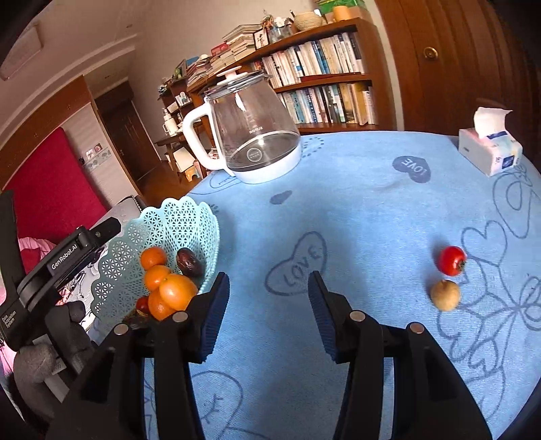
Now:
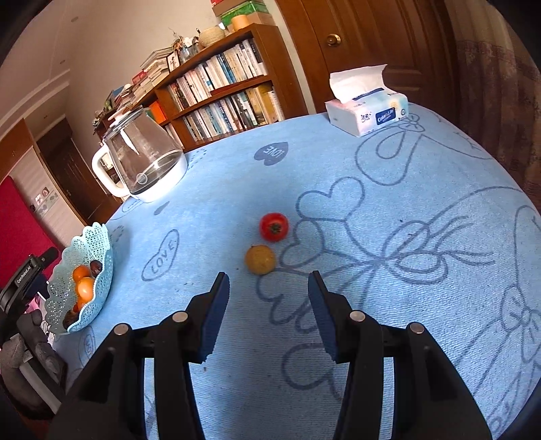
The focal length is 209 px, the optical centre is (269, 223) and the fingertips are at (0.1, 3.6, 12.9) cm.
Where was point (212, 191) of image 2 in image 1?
[357, 195]
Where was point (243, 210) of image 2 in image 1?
[409, 230]
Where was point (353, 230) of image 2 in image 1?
[503, 277]
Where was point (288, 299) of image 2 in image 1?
[463, 337]
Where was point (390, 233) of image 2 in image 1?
[523, 284]
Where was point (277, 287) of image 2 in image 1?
[456, 324]
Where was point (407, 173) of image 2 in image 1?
[529, 229]
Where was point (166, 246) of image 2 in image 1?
[305, 253]
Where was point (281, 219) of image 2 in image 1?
[462, 255]
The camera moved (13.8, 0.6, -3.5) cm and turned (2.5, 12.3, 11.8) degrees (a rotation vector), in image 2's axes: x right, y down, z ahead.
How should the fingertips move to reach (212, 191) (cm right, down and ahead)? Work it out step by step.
Match in image 1: (357, 195)
Lens distortion: too large to triangulate
Depth by eye ≈ 31.1 cm
Right of the camera ≈ -8.8 cm
Down from the camera ≈ -4.8 cm
Offset = (right, down, depth) - fingertips = (-8.8, -4.8, 31.1) - (0.1, 3.6, 12.9) = (-8.9, -8.4, 18.2) cm
Between the fingers? no
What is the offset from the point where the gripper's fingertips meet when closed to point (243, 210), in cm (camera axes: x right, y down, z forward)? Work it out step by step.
Match in image 1: (409, 230)
Lens distortion: too large to triangulate
Depth by eye ≈ 25.1 cm
Right of the camera = (x - centre x) · depth / focal length = (243 - 269) · 25.1 / 209 = -3.1 cm
Down from the camera = (y - centre y) · depth / focal length = (210 - 223) · 25.1 / 209 = -1.6 cm
Offset = (right, down, depth) - fingertips = (-3.1, -1.6, 25.1) - (0.1, 3.6, 12.9) = (-3.2, -5.2, 12.2) cm
Between the fingers? no
